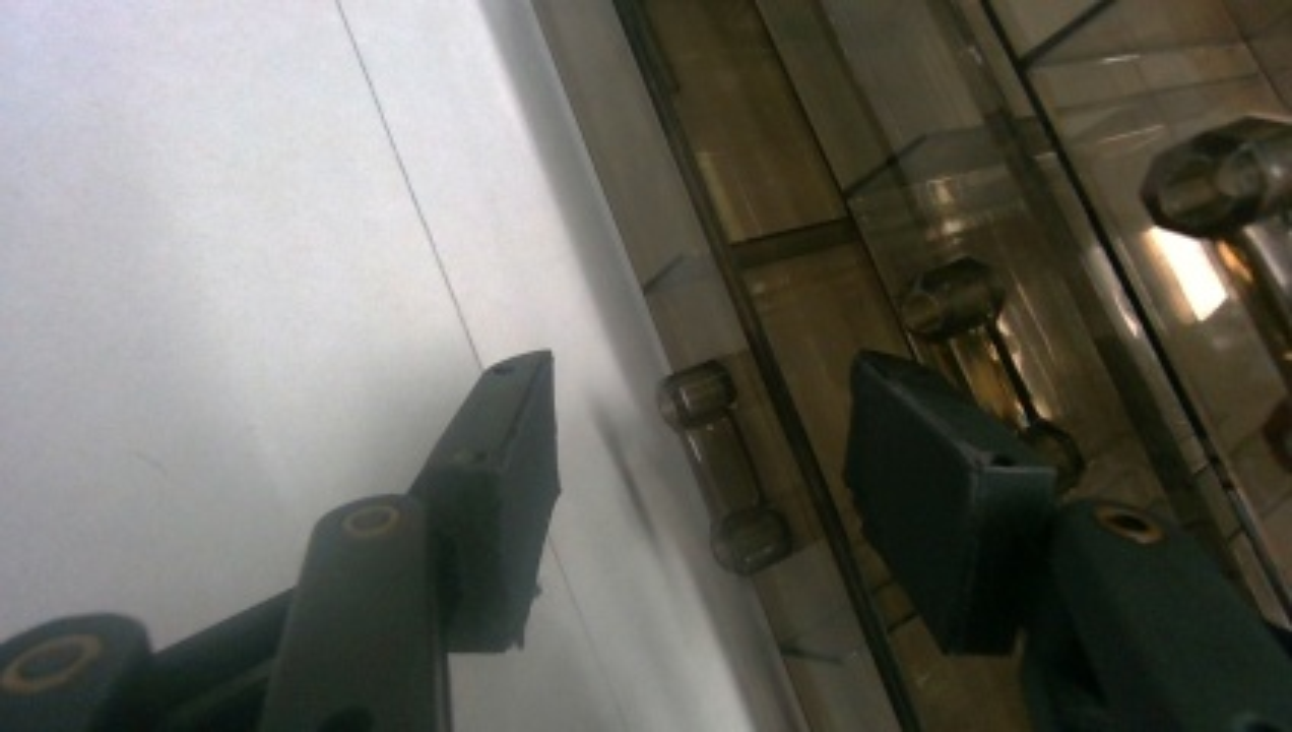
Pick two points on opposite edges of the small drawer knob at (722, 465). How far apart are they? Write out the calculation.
Physical size: about 3.3 cm
Edges: (687, 371), (760, 565)
Size in the image = sqrt((760 - 687)^2 + (565 - 371)^2) = 207 px
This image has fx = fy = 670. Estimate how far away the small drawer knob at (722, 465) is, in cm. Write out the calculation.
Distance = focal length * physical size / size in the image = 670 * 3.3 / 207 = 10.7 cm
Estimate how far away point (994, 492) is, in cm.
6.6
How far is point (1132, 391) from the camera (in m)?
0.079
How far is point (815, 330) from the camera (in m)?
0.115
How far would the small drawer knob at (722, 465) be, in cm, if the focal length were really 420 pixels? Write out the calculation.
Distance = focal length * physical size / size in the image = 420 * 3.3 / 207 = 6.7 cm
